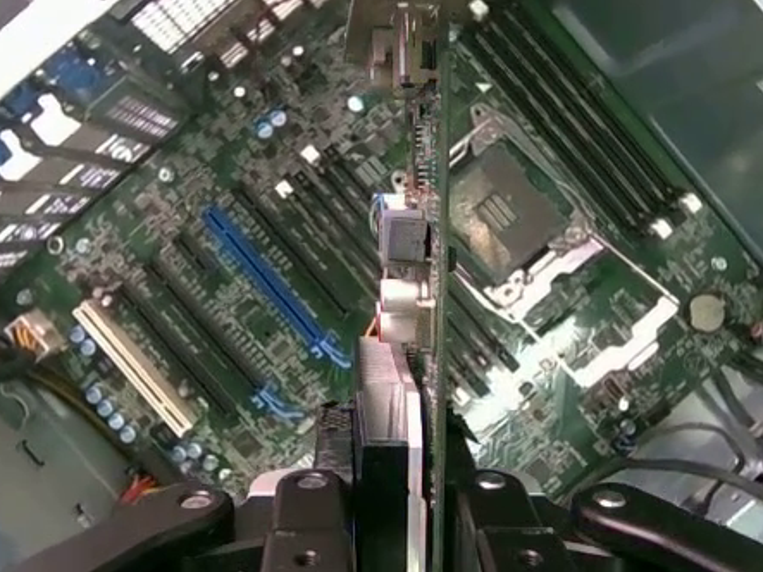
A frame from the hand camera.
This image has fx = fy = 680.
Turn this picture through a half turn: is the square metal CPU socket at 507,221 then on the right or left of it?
left
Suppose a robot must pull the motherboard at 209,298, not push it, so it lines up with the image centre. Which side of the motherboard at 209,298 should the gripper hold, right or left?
right
